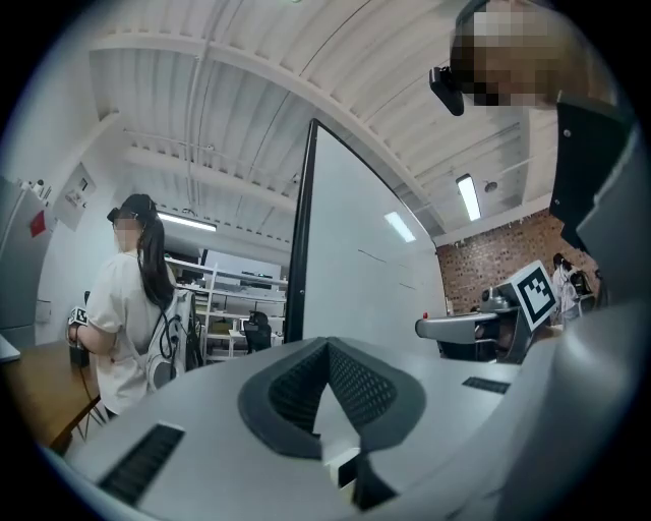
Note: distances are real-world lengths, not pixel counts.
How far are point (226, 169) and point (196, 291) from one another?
96.35 inches

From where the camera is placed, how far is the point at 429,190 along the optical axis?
228.5 centimetres

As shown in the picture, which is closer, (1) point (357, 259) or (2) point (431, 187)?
(1) point (357, 259)

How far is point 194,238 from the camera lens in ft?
10.234

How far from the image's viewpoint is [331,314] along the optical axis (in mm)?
242

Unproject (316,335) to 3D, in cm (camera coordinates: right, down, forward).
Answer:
(-1.4, 11.6, 21.4)

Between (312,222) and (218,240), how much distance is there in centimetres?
424.7

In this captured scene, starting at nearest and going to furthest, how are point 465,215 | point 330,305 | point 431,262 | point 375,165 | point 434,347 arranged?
point 330,305 → point 434,347 → point 431,262 → point 375,165 → point 465,215

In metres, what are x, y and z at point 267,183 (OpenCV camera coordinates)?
(-0.972, -1.220, 2.293)

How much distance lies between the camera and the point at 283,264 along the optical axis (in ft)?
14.652

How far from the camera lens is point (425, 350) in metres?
0.518

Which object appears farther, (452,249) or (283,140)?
(452,249)

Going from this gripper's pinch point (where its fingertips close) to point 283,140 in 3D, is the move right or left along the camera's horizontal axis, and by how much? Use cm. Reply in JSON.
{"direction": "left", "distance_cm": 54.0}

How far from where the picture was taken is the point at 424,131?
136.8 cm

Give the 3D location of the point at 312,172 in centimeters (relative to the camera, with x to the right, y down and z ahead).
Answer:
(-2.9, -18.4, 30.5)

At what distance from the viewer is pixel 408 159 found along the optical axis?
1.792m

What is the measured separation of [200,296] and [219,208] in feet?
6.219

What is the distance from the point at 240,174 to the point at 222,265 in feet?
10.141

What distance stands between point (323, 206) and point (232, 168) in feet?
8.194

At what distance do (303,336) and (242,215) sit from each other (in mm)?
3572

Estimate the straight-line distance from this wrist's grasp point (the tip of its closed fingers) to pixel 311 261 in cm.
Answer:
14.6

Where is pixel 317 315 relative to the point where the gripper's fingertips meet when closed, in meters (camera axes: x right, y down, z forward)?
(-0.021, 0.035, 0.115)

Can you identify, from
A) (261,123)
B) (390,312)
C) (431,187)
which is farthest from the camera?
(431,187)

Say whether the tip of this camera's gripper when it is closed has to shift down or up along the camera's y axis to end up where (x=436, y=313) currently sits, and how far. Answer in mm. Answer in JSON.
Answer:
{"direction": "down", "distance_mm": 277}

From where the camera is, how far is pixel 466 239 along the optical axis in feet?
9.155

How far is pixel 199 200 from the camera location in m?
2.508

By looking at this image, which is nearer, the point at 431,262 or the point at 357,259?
the point at 357,259
